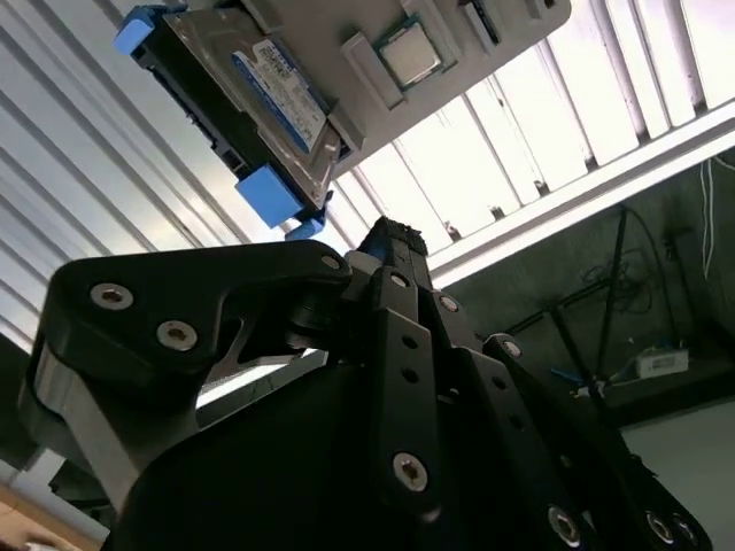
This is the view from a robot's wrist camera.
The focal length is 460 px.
(1) Need the closer of the disk at (277, 96) and point (57, 22) to the camera.
Solution: disk at (277, 96)
(2) From this vantage point, how far off is point (399, 87) in centimetres? Leave out the unit.
Solution: 32.2
(3) Find the distance between point (206, 180) and the disk at (277, 96). (in centimetres) Leave out the unit.
Solution: 16.4
(4) Need depth of point (467, 308) from the camera. (in centimetres) Leave out the unit.
Solution: 144.7
(5) How much larger is the depth of point (206, 180) than that of point (404, 256) in centimetres? Leave out the unit.
Solution: 23.3
(6) Distance, point (399, 87) to point (404, 256) in centimetres? Leave out the unit.
Solution: 21.6
(7) Report the depth value at point (237, 241). (in centimetres) Leave out the unit.
Solution: 40.9
